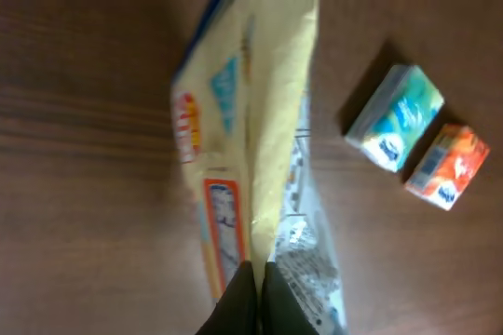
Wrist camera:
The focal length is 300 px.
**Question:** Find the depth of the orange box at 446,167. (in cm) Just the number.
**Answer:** 29.1

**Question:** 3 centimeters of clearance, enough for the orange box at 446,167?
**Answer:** No.

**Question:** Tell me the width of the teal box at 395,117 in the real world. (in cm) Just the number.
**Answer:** 5.2

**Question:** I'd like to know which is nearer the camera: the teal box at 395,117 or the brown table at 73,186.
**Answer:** brown table

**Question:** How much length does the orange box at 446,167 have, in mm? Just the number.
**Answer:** 81

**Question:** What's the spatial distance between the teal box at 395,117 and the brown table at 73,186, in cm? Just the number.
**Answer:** 23.9

